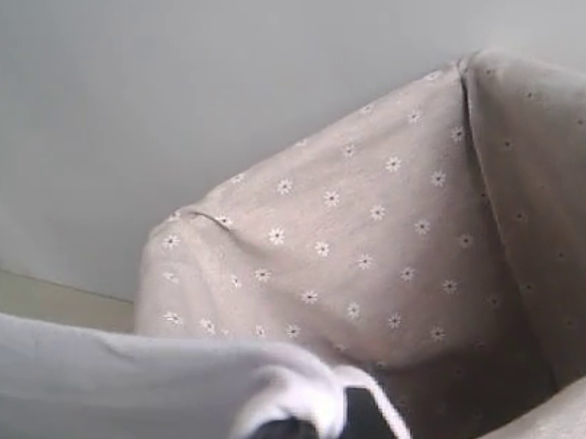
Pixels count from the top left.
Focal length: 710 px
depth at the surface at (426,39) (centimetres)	48.7
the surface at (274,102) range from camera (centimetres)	63.1
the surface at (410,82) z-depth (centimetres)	51.7
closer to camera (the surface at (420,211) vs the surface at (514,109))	surface at (514,109)
